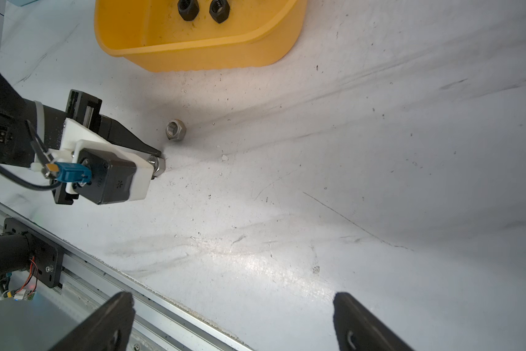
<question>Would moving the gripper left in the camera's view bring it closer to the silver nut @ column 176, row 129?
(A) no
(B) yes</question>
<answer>(B) yes</answer>
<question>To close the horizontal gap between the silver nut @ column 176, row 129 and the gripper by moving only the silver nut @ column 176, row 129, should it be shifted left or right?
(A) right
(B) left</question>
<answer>(A) right</answer>
